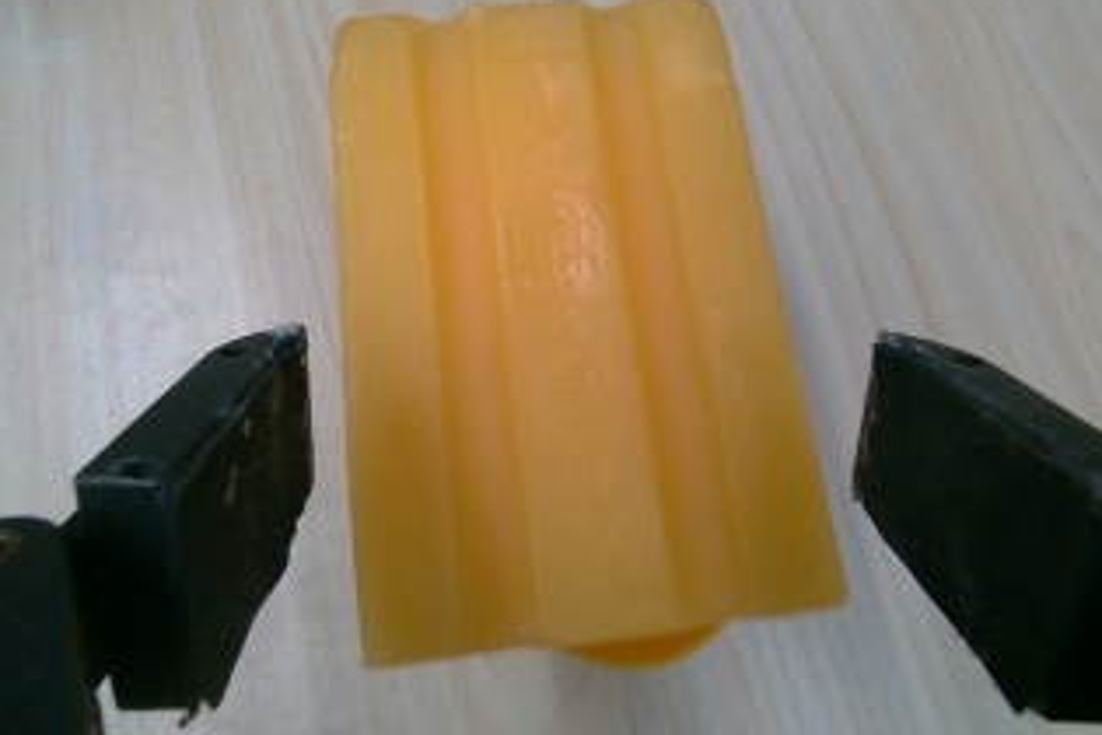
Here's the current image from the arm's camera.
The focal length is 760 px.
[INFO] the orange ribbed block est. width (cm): 7
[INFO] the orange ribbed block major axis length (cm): 12
